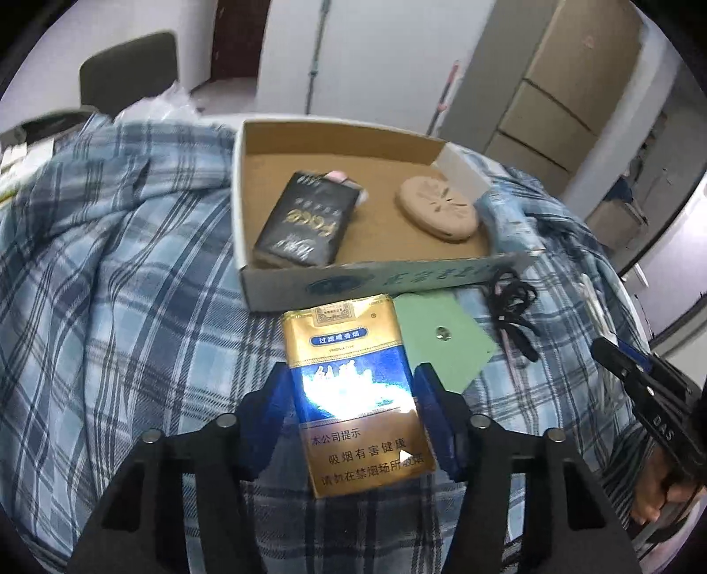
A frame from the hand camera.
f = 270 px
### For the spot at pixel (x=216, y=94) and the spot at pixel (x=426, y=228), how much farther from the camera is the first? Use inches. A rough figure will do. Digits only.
77

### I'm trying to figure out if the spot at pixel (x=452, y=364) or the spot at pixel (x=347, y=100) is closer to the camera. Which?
spot at pixel (x=452, y=364)

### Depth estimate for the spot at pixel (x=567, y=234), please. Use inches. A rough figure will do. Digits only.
11

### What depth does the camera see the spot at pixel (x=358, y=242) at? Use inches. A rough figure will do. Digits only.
8

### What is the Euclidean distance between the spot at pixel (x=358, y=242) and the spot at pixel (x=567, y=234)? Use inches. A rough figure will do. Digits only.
12

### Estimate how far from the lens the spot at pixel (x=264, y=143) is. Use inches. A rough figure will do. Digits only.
9

